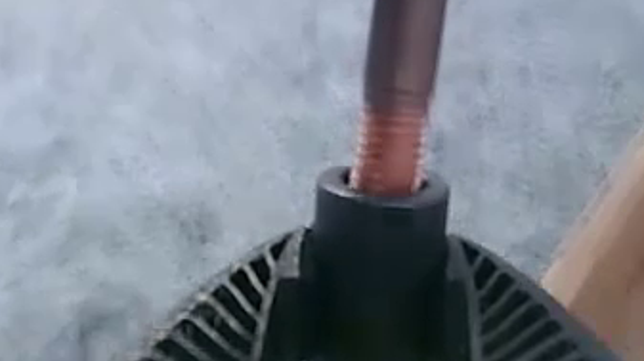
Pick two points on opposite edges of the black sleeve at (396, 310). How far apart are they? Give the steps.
Actual size ≈ 1.9 cm
Edges: (305, 303), (446, 314)
Size in pixels = √((446 - 305)² + (314 - 303)²) = 141 px
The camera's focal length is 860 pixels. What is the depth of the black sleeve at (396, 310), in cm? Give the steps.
Distance from the camera = focal length × actual size / size in pixels = 860 × 1.9 / 141 = 11.6 cm
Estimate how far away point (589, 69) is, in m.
0.270
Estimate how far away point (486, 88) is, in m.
0.259
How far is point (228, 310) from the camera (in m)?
0.106
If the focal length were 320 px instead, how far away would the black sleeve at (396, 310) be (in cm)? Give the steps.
Distance from the camera = focal length × actual size / size in pixels = 320 × 1.9 / 141 = 4.3 cm
